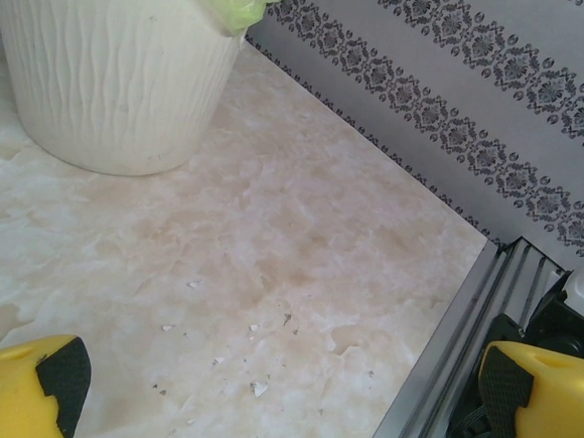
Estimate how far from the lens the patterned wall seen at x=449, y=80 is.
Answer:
65.1 cm
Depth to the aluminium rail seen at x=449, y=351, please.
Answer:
46.0 cm
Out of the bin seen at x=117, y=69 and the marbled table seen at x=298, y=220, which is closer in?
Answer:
the bin
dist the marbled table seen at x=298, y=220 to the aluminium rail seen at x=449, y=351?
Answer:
23.4 cm
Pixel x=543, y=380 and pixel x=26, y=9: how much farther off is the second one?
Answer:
22.8 cm
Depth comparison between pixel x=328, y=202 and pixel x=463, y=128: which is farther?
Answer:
pixel x=463, y=128
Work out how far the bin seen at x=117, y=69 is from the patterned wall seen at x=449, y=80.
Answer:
52.9 cm
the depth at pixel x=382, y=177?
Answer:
63.9 cm
